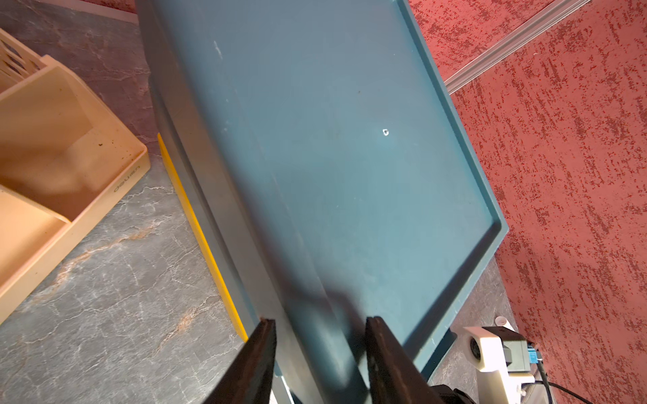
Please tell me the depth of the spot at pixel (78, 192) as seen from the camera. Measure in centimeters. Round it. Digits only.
22
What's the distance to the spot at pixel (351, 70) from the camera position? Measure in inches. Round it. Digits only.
5
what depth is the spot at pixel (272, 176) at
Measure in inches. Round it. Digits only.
4
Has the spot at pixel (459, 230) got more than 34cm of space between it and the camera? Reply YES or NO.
NO
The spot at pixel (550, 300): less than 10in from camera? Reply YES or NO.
NO
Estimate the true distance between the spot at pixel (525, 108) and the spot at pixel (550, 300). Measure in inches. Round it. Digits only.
18
